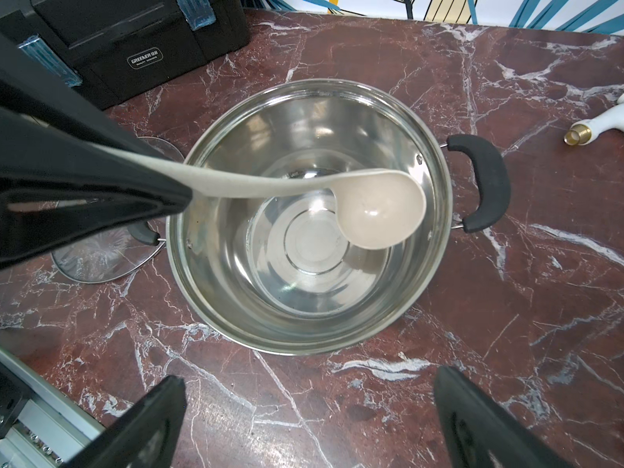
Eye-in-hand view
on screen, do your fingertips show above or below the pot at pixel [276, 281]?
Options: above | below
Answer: below
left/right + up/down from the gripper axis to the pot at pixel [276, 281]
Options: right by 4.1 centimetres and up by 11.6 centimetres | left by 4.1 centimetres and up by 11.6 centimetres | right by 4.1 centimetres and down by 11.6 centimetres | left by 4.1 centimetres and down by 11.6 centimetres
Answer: left by 4.1 centimetres and down by 11.6 centimetres
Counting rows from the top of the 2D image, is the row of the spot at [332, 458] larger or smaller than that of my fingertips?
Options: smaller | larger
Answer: larger
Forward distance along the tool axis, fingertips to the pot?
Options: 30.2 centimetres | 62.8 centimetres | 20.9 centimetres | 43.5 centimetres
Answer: 20.9 centimetres
